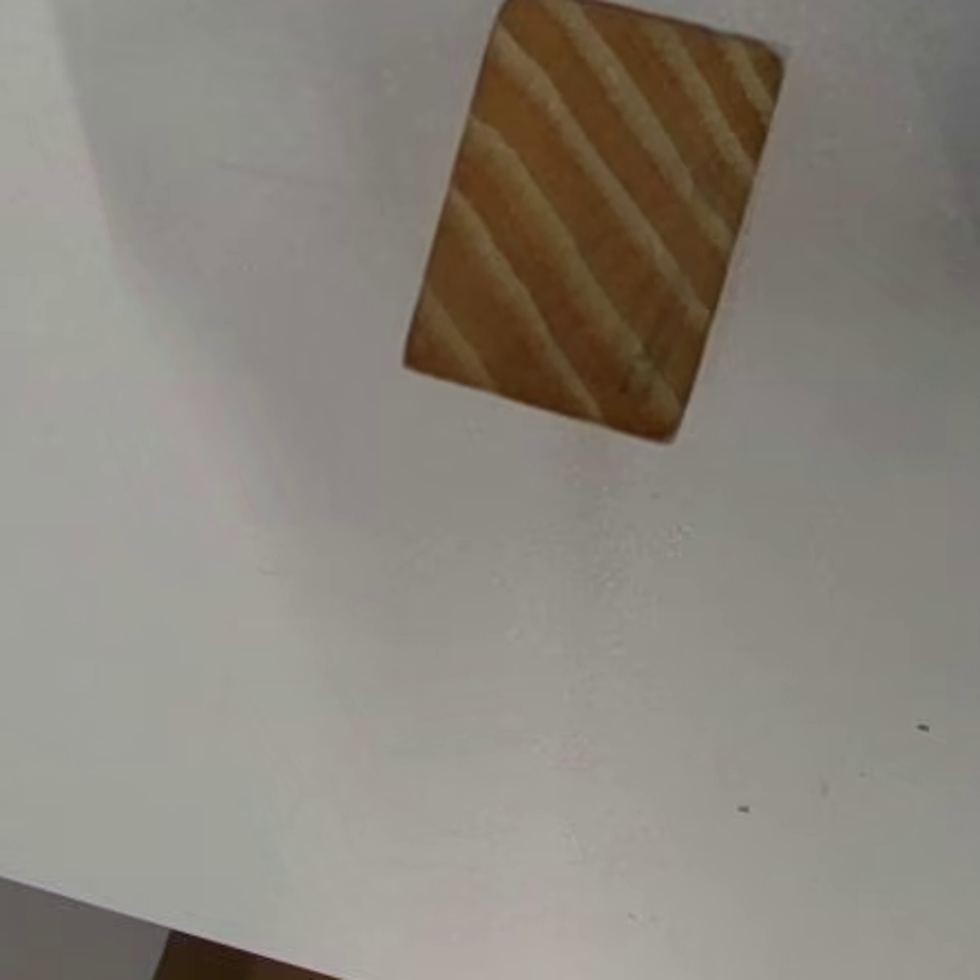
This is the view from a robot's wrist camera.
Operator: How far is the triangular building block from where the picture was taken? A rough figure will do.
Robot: Approximately 12 centimetres.
